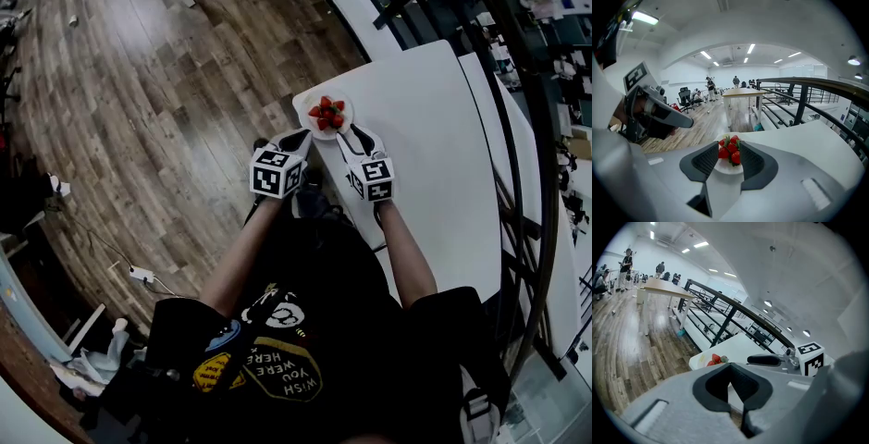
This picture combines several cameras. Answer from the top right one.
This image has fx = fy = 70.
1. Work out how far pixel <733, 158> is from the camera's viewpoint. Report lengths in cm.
Estimated at 15.0 centimeters.
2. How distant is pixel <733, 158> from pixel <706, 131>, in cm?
I'd say 151.8 centimeters.
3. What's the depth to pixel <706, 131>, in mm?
About 1499 millimeters from the camera.
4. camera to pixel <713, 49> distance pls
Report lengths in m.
Looks like 2.949 meters.
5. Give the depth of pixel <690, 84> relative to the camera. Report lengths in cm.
Around 396.7 centimeters.
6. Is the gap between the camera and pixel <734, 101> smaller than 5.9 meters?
yes
